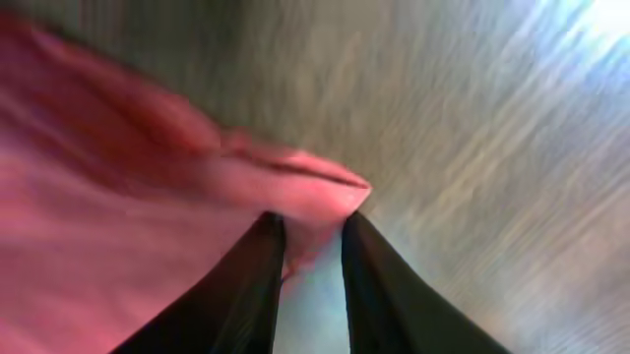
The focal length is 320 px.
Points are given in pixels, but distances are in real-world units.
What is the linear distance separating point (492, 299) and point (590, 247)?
0.100ft

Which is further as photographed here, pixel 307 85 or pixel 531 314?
pixel 531 314

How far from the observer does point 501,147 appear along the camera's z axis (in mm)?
75

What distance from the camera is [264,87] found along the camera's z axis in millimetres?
75

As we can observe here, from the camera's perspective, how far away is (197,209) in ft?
0.32

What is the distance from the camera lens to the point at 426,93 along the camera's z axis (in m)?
0.07

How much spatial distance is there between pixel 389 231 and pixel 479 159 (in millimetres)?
31

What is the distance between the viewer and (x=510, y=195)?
8.1 cm

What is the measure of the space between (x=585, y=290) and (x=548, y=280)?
11 mm

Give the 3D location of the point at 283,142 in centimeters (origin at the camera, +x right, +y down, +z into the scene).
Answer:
(-0.7, -0.9, 8.2)

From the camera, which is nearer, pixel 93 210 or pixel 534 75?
pixel 534 75

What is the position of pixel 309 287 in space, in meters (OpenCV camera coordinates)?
(-0.001, 0.038, 0.109)

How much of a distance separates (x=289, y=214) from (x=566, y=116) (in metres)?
0.07

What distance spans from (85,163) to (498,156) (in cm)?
11.1

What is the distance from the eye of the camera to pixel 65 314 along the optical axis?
13.3 cm

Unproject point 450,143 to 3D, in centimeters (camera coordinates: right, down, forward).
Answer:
(3.3, -0.8, 7.6)

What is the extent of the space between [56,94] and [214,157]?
0.04m

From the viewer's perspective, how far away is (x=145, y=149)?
8.7 cm

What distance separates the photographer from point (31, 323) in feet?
0.45

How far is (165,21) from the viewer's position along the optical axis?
0.232 feet
